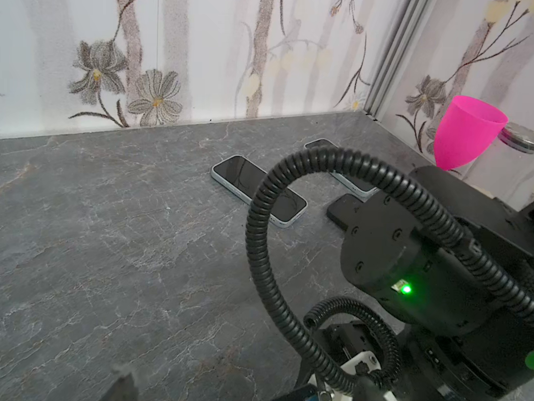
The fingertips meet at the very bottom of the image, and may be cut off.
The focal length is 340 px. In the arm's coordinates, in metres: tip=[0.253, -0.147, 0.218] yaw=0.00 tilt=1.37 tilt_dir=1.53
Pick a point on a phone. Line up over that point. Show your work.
Phone: pixel (235, 172)
Spot straight below the gripper: below the picture
Gap right in the picture ≈ 0.034 m
Gap up in the picture ≈ 0.399 m
Picture right, in the arm's axes = (cos(yaw), sin(yaw)) = (cos(0.00), sin(0.00)) = (1.000, 0.000)
Picture up, in the arm's axes = (-sin(yaw), cos(yaw)) = (0.000, 1.000)
Move = gap right · picture right + gap up · picture up = 0.034 · (1.000, 0.000) + 0.399 · (0.000, 1.000) = (0.034, 0.399) m
New position = tip + move = (0.253, -0.147) + (0.034, 0.399) = (0.287, 0.252) m
Length of the move = √(0.034² + 0.399²) = 0.400 m
Lined up to begin with (within 0.02 m)? 0.400 ≥ 0.02, so no
